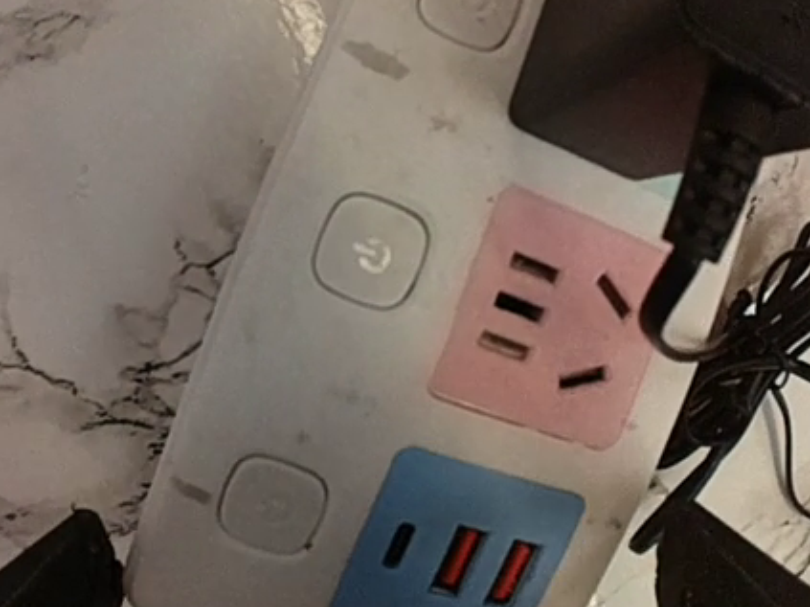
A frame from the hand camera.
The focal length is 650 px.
- Would lifting the pink socket @ (552,318) straight up in the picture leave it on the left side of the image?
= no
- If you stood in front of the camera facing into its lens, which hand would be on the side of the pink socket @ (552,318): left or right?
= left
